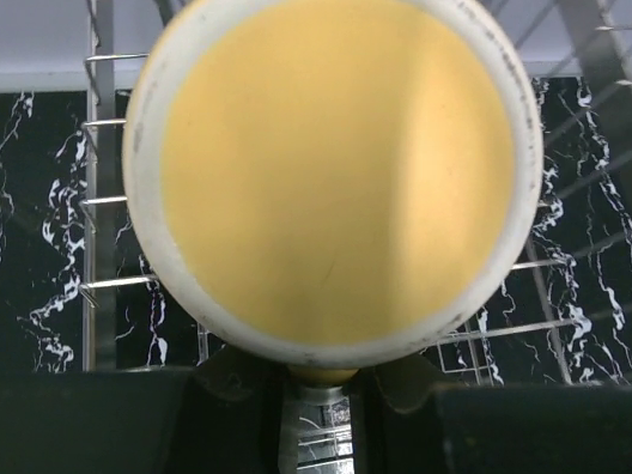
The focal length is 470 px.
Q1. Is the gap between the camera and the yellow mug at <332, 165> smaller than 2 inches?
1) Yes 2) No
A1. 2) No

Q2. How far away does the spot at <387, 18> sit from the point where this was shot?
1) 4 inches 2) 3 inches 3) 1 inch 4) 2 inches
A2. 2) 3 inches

Q3. Depth to the spot at <486, 266>, please. (Unit: inches) No need to be exact.
A3. 3 inches

Q4. is the spot at <589, 195> more distant from the lens than the spot at <165, 104>
1) Yes 2) No
A4. 1) Yes

